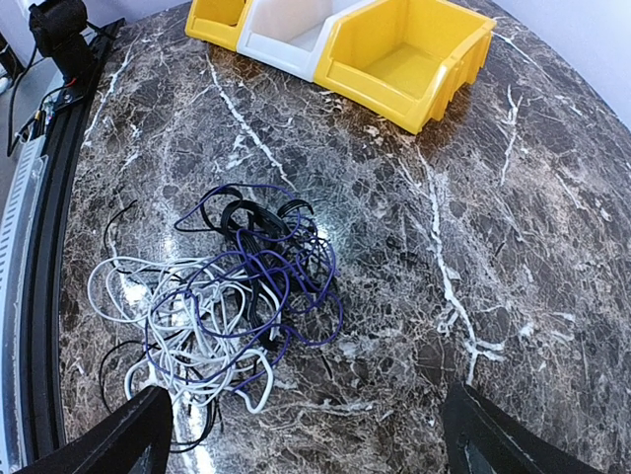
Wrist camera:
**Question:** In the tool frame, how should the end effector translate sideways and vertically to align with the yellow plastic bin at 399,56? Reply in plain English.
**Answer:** The in-plane displacement from the gripper axis to the yellow plastic bin at 399,56 amounts to 11.2 cm right and 13.0 cm up.

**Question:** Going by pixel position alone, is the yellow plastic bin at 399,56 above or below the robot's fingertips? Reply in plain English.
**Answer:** In the picture, the yellow plastic bin at 399,56 is above the robot's fingertips.

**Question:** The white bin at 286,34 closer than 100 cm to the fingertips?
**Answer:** yes

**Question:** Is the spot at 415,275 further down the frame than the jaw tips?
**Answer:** No.

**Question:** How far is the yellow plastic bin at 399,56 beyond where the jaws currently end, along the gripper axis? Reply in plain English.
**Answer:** Counting only the direction the gripper points, the yellow plastic bin at 399,56 is ahead of the jaw tips by 36.1 cm.

